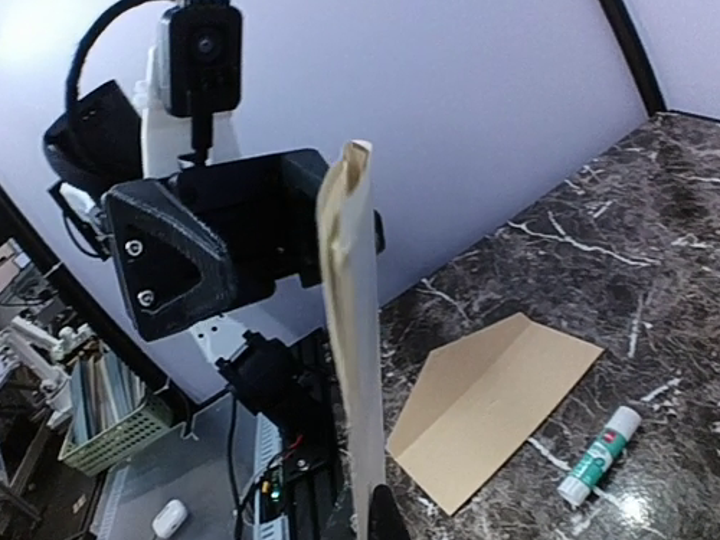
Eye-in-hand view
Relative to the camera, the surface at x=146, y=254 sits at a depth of 0.191 meters.
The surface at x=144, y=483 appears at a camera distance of 0.748 meters.
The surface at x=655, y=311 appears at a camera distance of 0.437 meters.
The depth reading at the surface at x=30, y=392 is 3.533 meters.
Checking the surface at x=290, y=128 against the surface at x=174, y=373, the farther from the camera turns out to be the surface at x=174, y=373.
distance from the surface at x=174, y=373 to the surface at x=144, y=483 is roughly 0.206 meters
